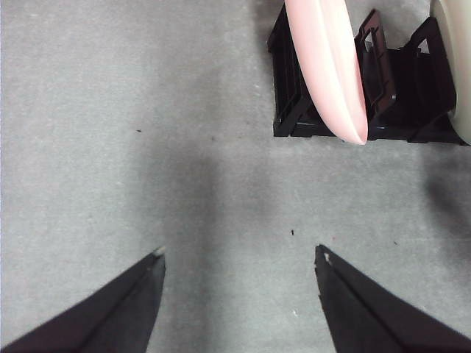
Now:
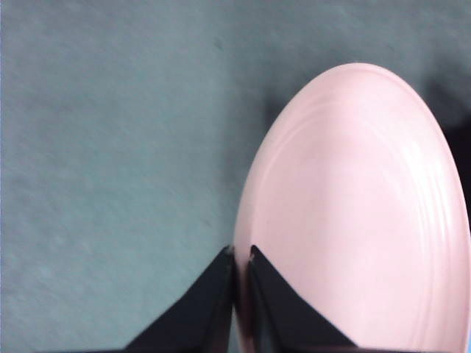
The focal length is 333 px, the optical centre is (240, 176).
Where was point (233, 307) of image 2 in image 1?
on the gripper
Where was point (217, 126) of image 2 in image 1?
[154, 25]
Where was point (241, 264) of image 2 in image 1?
moved
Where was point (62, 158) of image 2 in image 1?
out of view
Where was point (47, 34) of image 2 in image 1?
out of view
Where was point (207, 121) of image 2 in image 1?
[143, 18]
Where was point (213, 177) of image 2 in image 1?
[147, 78]
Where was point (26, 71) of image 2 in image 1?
out of view
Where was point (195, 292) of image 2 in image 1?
on the gripper
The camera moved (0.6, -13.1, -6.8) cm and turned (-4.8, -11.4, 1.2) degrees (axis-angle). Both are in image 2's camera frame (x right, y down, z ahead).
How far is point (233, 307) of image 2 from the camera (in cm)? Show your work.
In image 1: it moves with the camera, so can't triangulate
Estimated depth: about 11.2 cm
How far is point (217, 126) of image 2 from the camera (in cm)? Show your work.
In image 1: (154, 25)
Lens distortion: small
Without the rotation = (154, 25) rotated by (4.8, 11.4, -1.2) degrees = (217, -3)
Parallax in y = -3 - 126 = -129 px
Pixels from centre = -3 - 176 = -179 px
Depth = (focal length * move down - pixels from centre * move ahead) / parallax = (333 * (-13.1) - (-179) * (-6.8)) / (-129) = (-4362.3 - 1217.2) / (-129) = -5579.5 / (-129) = 43.3 cm
